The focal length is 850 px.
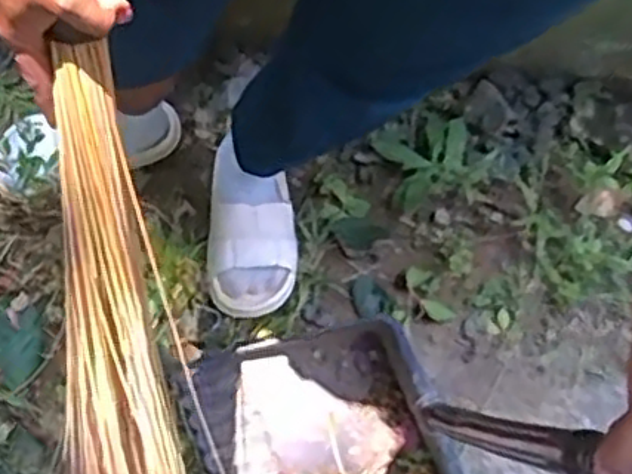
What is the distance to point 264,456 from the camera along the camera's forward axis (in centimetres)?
96.1

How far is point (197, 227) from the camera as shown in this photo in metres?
1.054

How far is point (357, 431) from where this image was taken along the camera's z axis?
38.46 inches

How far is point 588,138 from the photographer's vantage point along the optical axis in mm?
1178

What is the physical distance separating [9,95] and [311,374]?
508 mm

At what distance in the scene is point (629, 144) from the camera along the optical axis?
1184 millimetres

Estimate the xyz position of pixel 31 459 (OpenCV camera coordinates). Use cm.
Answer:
(-32.5, 25.8, 93.2)

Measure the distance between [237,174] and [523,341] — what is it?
1.314 feet

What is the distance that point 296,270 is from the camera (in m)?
1.043

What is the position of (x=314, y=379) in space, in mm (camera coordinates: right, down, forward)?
(-6, 160, 976)

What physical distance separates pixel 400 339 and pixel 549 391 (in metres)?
0.248

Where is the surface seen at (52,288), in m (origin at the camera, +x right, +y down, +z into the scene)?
(-0.317, 0.062, 0.990)

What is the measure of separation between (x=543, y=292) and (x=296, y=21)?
0.523 m

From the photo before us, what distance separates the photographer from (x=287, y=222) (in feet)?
3.394

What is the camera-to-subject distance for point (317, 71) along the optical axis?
769mm

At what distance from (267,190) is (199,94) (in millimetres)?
168

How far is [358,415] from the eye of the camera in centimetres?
98.2
